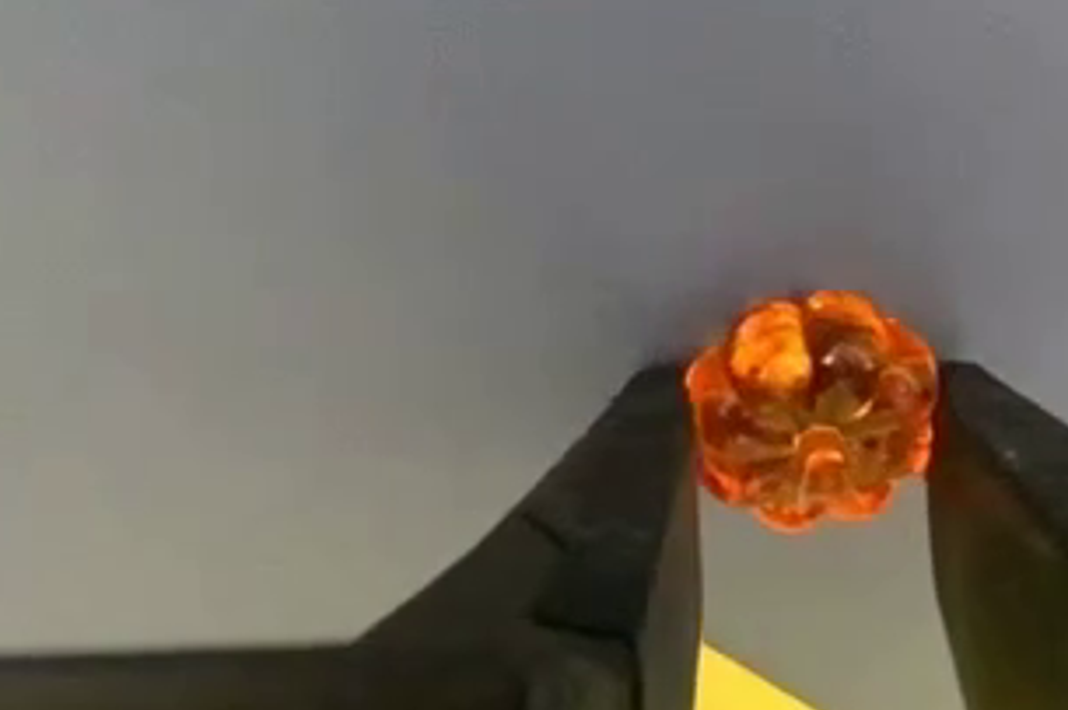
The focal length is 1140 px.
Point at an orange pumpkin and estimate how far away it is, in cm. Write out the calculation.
Pixel: (814, 407)
Edges: (799, 297), (832, 519)
Span in pixels = √((832 − 799)² + (519 − 297)²) = 224 px
True span ≈ 2.1 cm
Depth = focal length × true span ÷ span in pixels = 1140 × 2.1 ÷ 224 = 10.7 cm
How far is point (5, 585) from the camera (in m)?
0.111
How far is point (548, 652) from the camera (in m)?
0.058
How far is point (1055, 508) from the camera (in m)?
0.075
